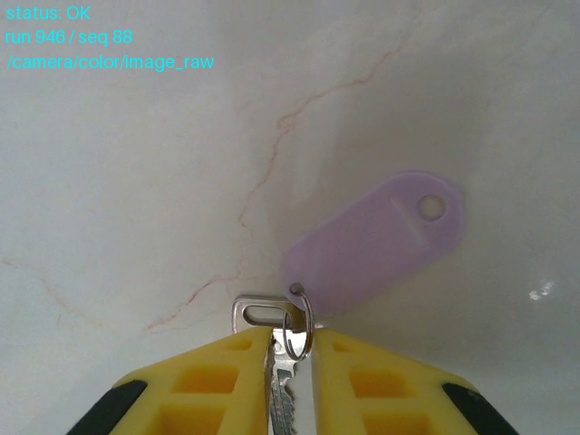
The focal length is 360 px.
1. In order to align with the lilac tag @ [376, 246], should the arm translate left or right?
Right.
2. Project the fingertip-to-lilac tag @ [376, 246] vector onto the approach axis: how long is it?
7 mm.
